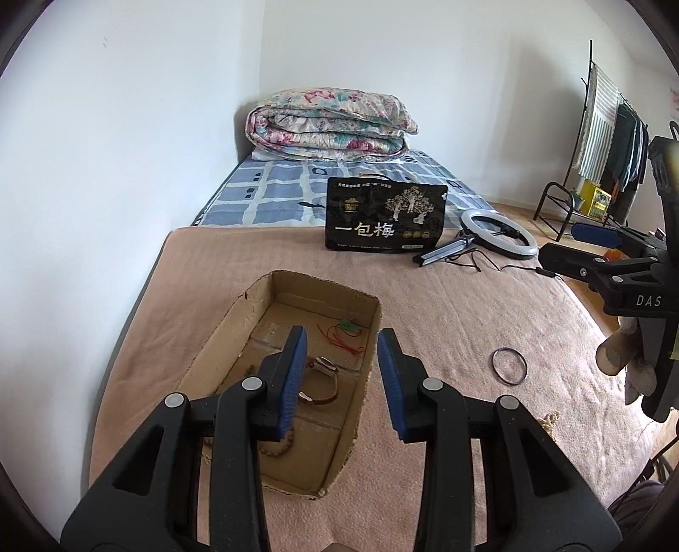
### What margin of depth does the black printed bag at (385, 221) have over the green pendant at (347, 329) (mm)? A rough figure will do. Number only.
127

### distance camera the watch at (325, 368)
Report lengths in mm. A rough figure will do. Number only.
294

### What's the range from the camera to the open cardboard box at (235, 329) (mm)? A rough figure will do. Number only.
308

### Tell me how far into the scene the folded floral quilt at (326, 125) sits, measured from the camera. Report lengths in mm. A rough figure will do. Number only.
990

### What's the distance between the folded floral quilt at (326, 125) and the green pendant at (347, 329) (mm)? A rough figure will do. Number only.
930

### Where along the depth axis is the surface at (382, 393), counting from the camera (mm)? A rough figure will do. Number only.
295

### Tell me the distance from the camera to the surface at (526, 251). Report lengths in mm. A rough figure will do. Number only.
560

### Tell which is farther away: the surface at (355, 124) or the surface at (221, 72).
surface at (355, 124)

